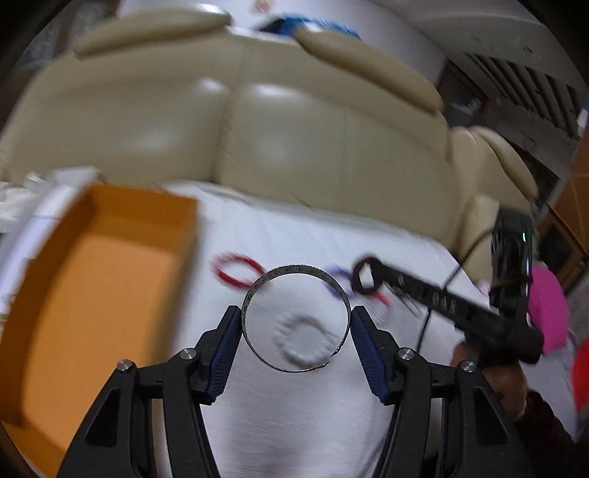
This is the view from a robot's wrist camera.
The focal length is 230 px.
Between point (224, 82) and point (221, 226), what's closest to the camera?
point (221, 226)
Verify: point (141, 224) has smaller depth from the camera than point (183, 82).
Yes
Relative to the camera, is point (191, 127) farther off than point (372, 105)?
No
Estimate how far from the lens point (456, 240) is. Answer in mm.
650
